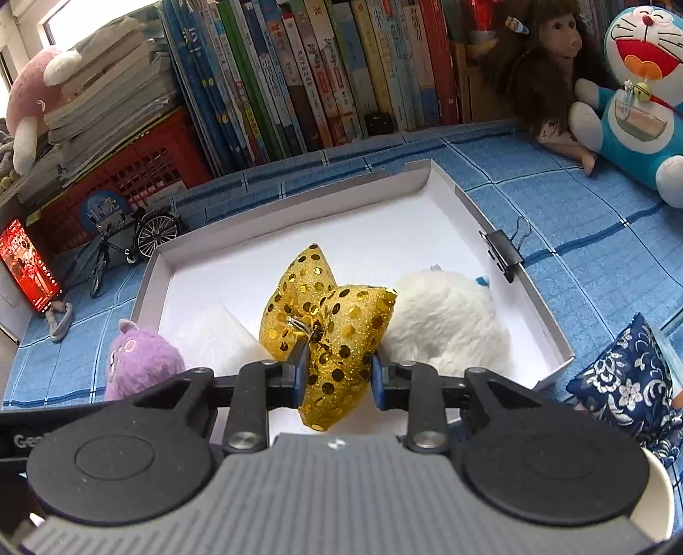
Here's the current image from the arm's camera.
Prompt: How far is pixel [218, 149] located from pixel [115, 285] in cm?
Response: 22.3 centimeters

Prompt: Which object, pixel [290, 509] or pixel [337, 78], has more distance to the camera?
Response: Pixel [337, 78]

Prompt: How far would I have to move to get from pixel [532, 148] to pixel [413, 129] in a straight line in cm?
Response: 18.4 centimeters

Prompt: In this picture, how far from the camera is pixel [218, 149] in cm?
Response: 37.9 centimeters

